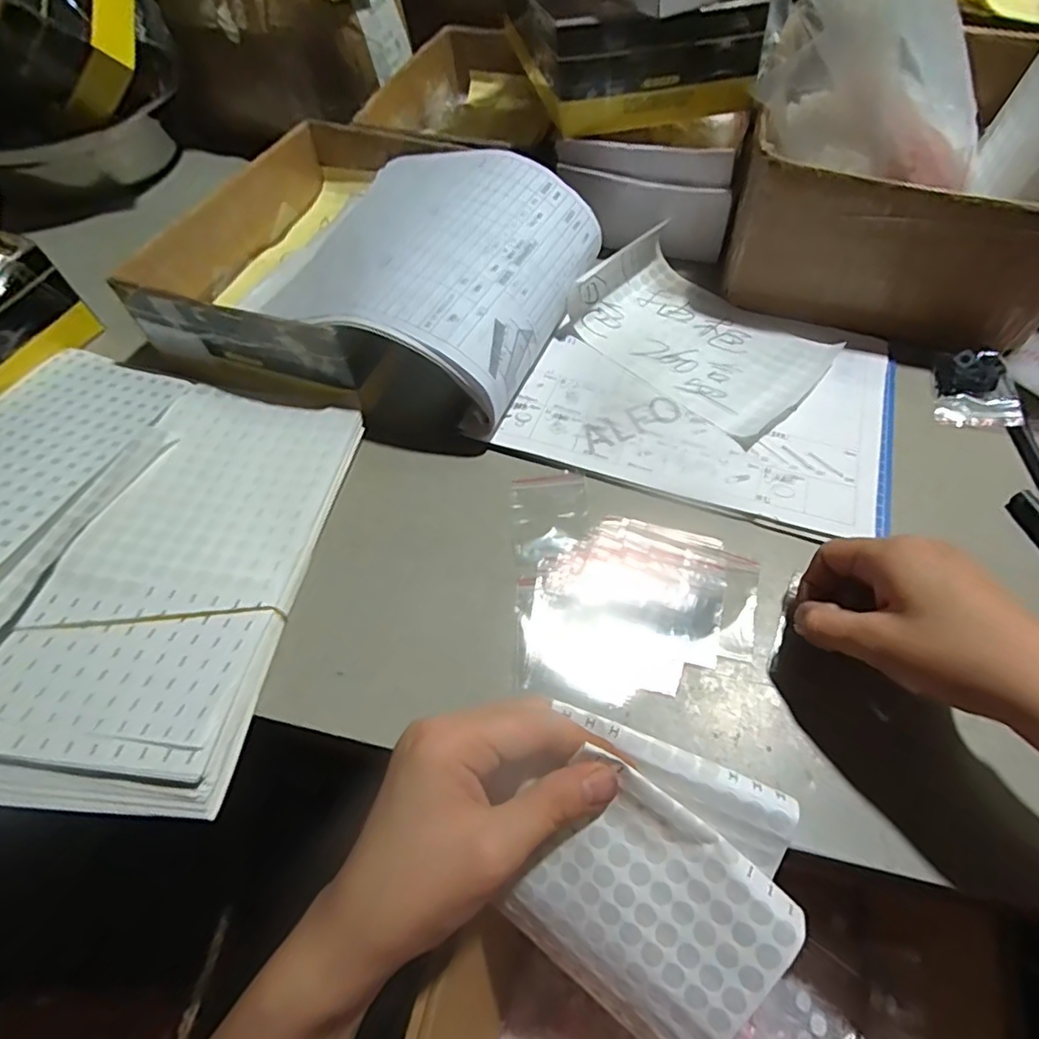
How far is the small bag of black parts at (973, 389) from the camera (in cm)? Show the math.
Endpoints: (933, 411), (1023, 411)
Real size ≈ 6.9 cm
Apparent size = 1023 − 933 = 90 px
Focal length ≈ 580 px
Distance from the camera = focal length × real size ÷ apparent size = 580 × 6.9 ÷ 90 = 44.5 cm
